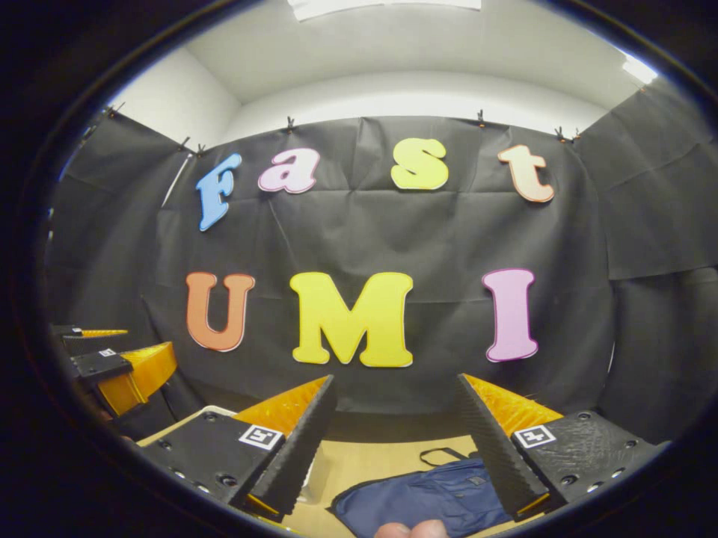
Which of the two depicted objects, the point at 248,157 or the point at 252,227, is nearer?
the point at 252,227

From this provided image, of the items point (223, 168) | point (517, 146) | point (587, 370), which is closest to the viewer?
point (587, 370)

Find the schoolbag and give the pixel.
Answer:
(424,498)

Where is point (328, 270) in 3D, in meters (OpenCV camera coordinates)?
(-0.089, 0.002, 0.723)

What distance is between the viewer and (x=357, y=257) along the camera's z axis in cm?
71.5

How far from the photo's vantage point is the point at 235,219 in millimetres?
841

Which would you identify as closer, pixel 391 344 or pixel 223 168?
pixel 391 344

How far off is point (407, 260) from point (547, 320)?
0.488 metres

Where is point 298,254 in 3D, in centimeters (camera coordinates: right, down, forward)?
(-19.1, -5.5, 75.8)

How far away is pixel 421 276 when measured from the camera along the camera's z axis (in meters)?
0.665

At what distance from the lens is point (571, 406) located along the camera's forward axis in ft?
1.585

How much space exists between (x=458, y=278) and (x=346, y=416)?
1.828 feet

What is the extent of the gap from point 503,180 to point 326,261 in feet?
2.260

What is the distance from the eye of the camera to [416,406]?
571 millimetres

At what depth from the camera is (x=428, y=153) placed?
2.650 ft

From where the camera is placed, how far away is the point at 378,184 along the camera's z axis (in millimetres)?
794

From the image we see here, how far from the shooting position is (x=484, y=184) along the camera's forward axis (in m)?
0.726

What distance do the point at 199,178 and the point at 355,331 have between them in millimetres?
1100
